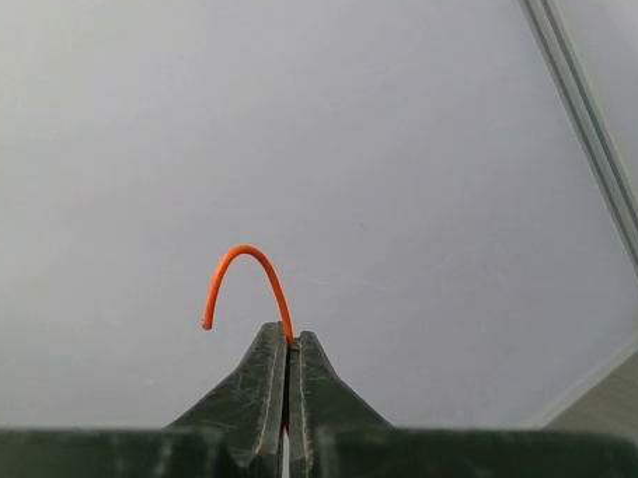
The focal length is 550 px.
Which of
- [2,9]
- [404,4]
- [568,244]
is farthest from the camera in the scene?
[568,244]

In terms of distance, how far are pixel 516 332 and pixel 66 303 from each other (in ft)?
2.210

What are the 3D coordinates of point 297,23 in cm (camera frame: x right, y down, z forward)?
(-2.8, -27.9, 72.8)

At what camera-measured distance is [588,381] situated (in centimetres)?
87.8

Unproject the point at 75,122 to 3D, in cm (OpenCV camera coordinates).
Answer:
(-29.6, -14.1, 66.1)

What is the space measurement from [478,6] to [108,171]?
0.557 m

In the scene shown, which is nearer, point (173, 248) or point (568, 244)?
point (173, 248)

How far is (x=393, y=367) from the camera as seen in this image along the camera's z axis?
827 millimetres

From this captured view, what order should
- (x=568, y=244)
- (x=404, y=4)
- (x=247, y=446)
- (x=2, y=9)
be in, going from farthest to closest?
(x=568, y=244) → (x=404, y=4) → (x=2, y=9) → (x=247, y=446)

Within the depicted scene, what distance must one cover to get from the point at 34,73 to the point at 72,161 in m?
0.108

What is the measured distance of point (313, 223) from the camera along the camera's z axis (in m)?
0.764

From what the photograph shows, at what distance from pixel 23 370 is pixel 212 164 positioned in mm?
358

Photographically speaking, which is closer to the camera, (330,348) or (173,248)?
(173,248)

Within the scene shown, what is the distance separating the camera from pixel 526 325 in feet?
2.917

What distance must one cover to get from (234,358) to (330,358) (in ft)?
0.460

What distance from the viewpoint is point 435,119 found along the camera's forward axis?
79.9cm

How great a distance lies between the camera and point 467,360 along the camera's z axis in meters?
0.863

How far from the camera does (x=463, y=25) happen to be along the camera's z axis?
2.612 feet

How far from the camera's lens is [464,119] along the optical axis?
813 mm

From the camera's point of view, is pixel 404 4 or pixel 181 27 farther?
pixel 404 4

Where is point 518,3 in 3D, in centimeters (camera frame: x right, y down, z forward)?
(28.5, -33.7, 81.7)

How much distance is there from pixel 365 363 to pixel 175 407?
0.281 meters

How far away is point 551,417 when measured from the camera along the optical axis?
2.797 feet
